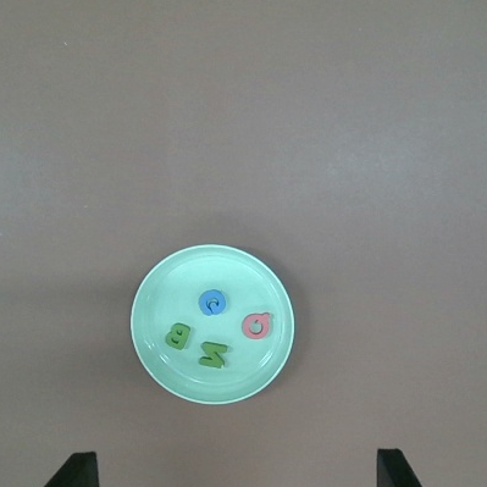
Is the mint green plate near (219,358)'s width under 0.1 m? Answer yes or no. No
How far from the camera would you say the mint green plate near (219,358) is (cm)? 59.6 cm
